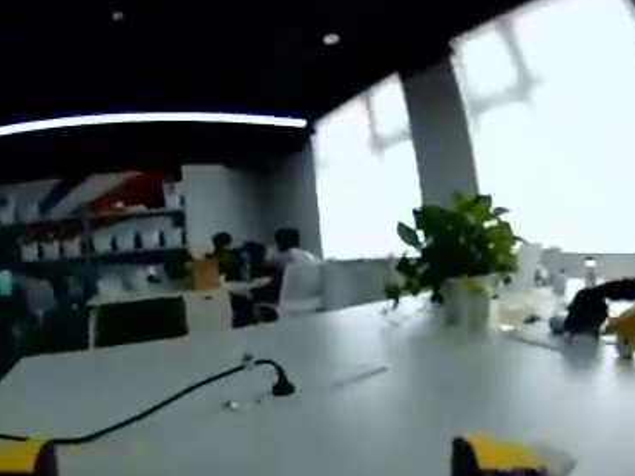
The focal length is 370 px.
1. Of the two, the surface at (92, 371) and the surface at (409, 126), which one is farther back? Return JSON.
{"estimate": "surface at (409, 126)"}
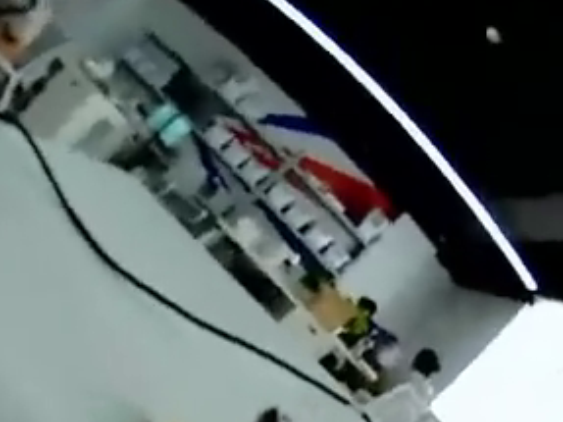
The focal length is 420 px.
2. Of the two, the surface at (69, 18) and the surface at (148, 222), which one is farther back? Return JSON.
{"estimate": "surface at (69, 18)"}
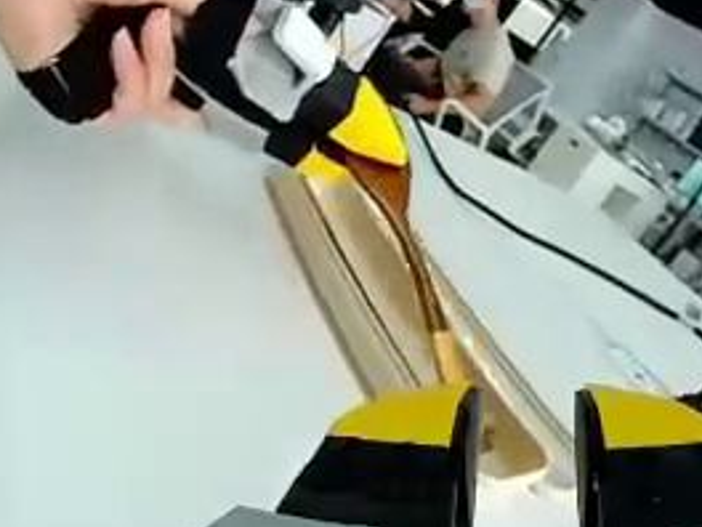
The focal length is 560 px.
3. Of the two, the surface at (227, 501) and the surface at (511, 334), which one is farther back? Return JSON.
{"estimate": "surface at (511, 334)"}
